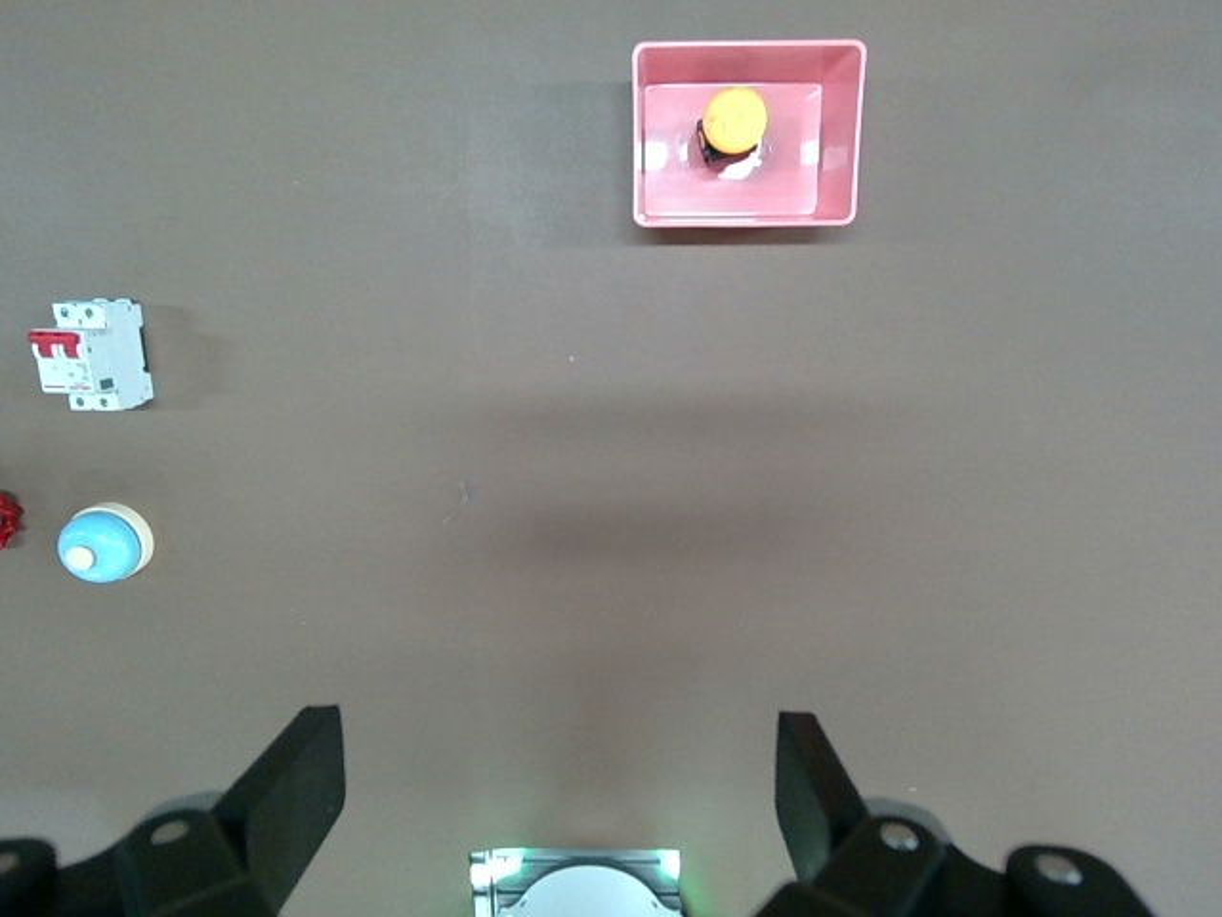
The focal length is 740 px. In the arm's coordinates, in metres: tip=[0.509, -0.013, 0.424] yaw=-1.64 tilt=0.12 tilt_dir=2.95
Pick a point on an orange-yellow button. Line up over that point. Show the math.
Orange-yellow button: pixel (736, 113)
Where the gripper would land: (604, 411)
Offset right in the picture ≈ 0.085 m
Offset up in the picture ≈ 0.197 m
Picture right, in the arm's axes = (cos(yaw), sin(yaw)) = (cos(-1.64), sin(-1.64)) = (-0.069, -0.998)
Picture up, in the arm's axes = (-sin(yaw), cos(yaw)) = (0.998, -0.069)
Move = offset right · picture right + offset up · picture up = 0.085 · (-0.069, -0.998) + 0.197 · (0.998, -0.069) = (0.191, -0.098) m
New position = tip + move = (0.509, -0.013) + (0.191, -0.098) = (0.700, -0.111) m
Length of the move = √(0.191² + (-0.098)²) = 0.215 m
Lined up before the move (within 0.02 m)? 0.215 ≥ 0.02, so no
